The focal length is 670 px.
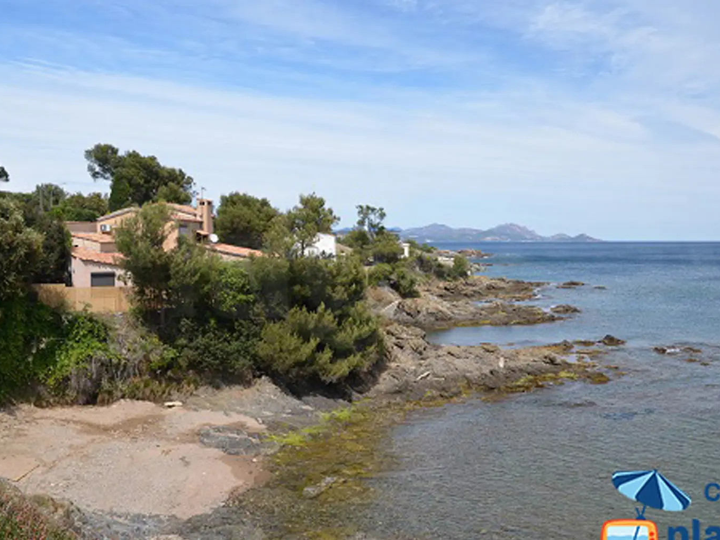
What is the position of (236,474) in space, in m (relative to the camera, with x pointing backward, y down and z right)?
(-21.38, 6.39, -3.84)

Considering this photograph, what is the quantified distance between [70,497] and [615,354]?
34194mm

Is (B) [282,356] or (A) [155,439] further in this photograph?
(B) [282,356]

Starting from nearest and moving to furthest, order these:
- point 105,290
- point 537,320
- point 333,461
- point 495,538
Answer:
point 495,538, point 333,461, point 105,290, point 537,320

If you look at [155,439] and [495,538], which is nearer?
[495,538]

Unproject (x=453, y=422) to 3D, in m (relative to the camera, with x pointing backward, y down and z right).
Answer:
(-28.34, 6.46, 3.96)

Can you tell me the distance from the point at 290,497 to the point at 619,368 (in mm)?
25584

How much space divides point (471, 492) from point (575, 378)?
17734 millimetres

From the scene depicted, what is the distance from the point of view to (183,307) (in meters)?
28.7

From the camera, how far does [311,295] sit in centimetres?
3159

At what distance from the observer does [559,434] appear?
2631cm

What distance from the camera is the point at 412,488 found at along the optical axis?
20.7 meters

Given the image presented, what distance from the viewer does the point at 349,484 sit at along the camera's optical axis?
20.9 metres

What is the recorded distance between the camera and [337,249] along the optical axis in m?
55.9

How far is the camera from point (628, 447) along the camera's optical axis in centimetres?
2466

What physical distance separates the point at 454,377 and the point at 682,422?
11.0 meters

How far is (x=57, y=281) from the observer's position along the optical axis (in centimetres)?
3282

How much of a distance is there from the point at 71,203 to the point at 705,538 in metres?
60.2

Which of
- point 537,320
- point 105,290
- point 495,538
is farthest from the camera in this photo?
point 537,320

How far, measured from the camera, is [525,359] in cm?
3808

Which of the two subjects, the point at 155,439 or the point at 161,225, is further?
the point at 161,225

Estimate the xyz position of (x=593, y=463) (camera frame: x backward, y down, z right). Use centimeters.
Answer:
(-2289, 669, 806)

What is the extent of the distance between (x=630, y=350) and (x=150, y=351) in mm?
31222
